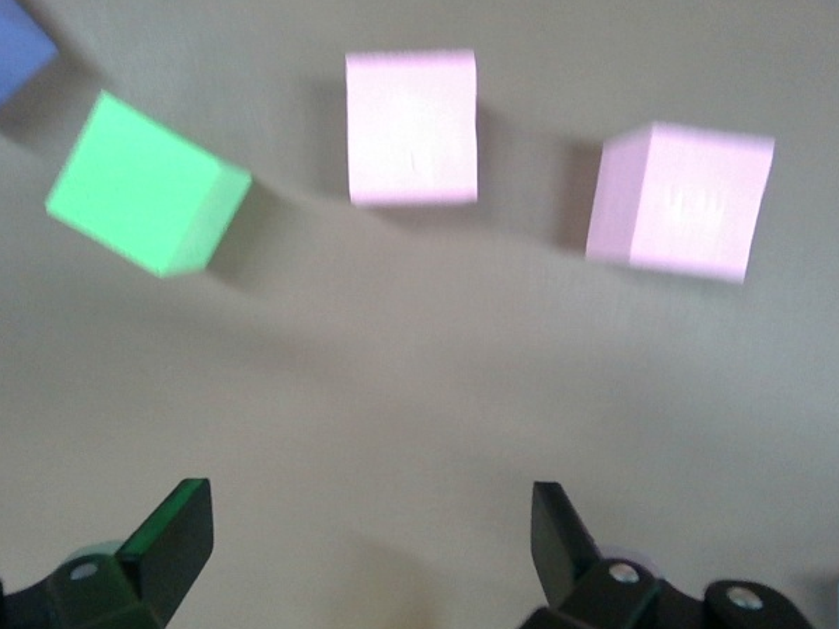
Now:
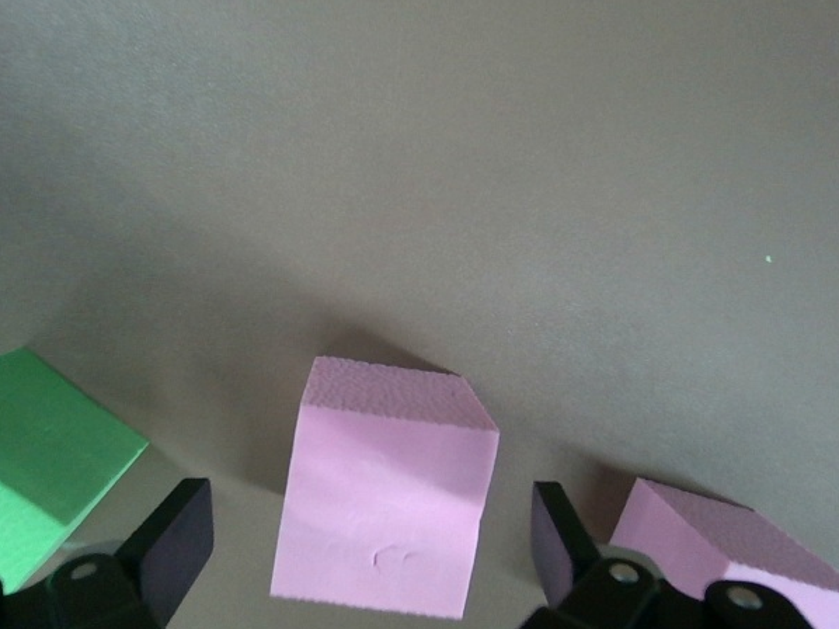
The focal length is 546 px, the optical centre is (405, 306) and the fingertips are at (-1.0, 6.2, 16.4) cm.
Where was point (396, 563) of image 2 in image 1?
[426, 161]
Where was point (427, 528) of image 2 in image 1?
[440, 129]
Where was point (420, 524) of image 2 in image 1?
[435, 127]
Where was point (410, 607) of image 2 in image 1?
[442, 189]
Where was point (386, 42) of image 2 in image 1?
out of view
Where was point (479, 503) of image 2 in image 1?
[470, 104]
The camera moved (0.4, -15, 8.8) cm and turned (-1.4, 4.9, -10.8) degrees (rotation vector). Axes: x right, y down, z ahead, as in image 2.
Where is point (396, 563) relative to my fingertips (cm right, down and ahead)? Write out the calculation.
Same point in image 1: (426, 161)
Lens distortion: small
Corrected for the turn = (426, 161) rotated by (1.4, -4.9, 10.8) degrees = (408, 149)
Parallax in y = 149 - 563 = -414 px
Pixels from centre = 149 - 306 = -157 px
Depth = (focal length * move down - pixels from centre * move ahead) / parallax = (546 * (-15) - (-157) * 8.8) / (-414) = (-8190 - (-1381.6)) / (-414) = -6808.4 / (-414) = 16.4 cm
Right of the camera = (x - centre x) * depth / focal length = (396 - 405) * 16.4 / 546 = -0.3 cm
Down from the camera = (y - centre y) * depth / focal length = (563 - 306) * 16.4 / 546 = 7.7 cm
From the fingertips = (right, down, depth) - fingertips = (-0.3, 7.7, 16.4) - (-1.0, 6.2, 16.4) = (0.7, 1.5, 0.0) cm
Between the fingers? maybe
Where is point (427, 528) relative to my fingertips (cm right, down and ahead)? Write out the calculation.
Same point in image 1: (440, 129)
Lens distortion: small
Corrected for the turn = (440, 129) rotated by (1.4, -4.9, 10.8) degrees = (428, 120)
Parallax in y = 120 - 528 = -408 px
Pixels from centre = 120 - 306 = -186 px
Depth = (focal length * move down - pixels from centre * move ahead) / parallax = (546 * (-15) - (-186) * 8.8) / (-408) = (-8190 - (-1636.8)) / (-408) = -6553.2 / (-408) = 16.1 cm
Right of the camera = (x - centre x) * depth / focal length = (427 - 405) * 16.1 / 546 = 0.6 cm
Down from the camera = (y - centre y) * depth / focal length = (528 - 306) * 16.1 / 546 = 6.5 cm
From the fingertips = (right, down, depth) - fingertips = (0.6, 6.5, 16.1) - (-1.0, 6.2, 16.4) = (1.6, 0.3, -0.3) cm
Between the fingers? yes
